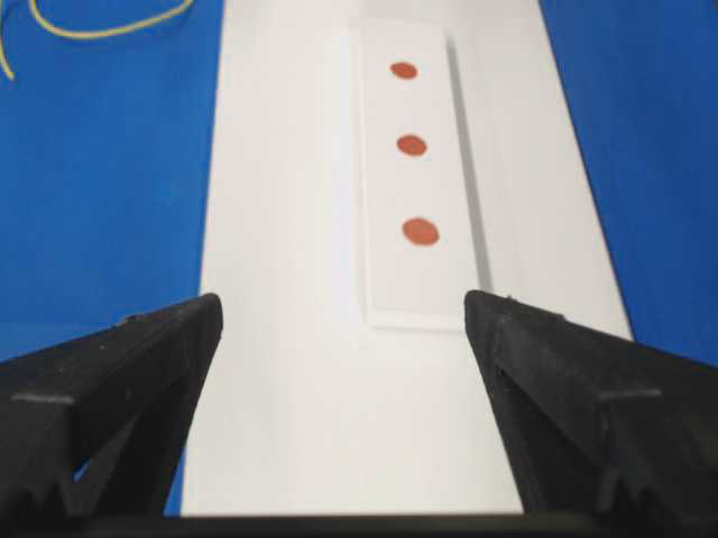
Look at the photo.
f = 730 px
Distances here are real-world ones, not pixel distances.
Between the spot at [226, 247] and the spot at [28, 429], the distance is 30.1 centimetres.
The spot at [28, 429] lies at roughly 7.9 centimetres from the camera.
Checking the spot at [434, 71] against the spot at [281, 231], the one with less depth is the spot at [281, 231].
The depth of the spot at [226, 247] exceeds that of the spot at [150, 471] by 25.1 centimetres.
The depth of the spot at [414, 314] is 35.5 centimetres.
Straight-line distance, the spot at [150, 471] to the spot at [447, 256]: 26.3 centimetres.
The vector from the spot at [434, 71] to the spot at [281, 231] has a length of 15.1 centimetres.
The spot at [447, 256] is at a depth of 37.1 centimetres.
